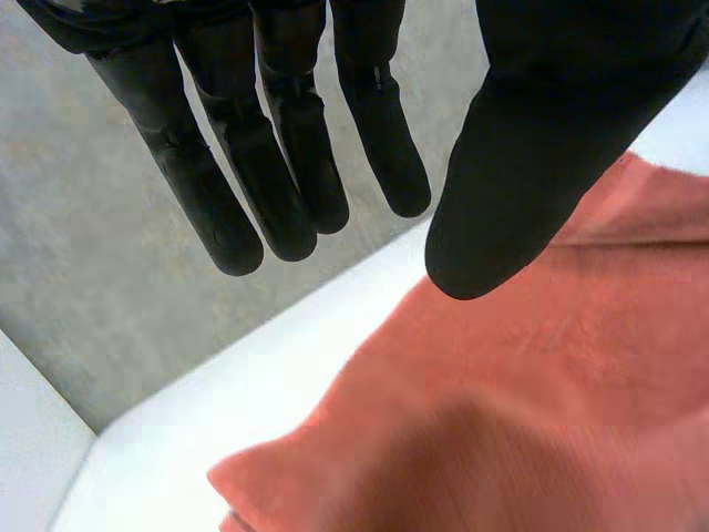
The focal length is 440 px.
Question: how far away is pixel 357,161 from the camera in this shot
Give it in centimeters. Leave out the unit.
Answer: 78.0

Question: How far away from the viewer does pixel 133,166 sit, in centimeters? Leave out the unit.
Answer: 67.7

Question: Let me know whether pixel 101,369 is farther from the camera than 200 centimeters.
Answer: No.

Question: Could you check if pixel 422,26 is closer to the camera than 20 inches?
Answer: No.

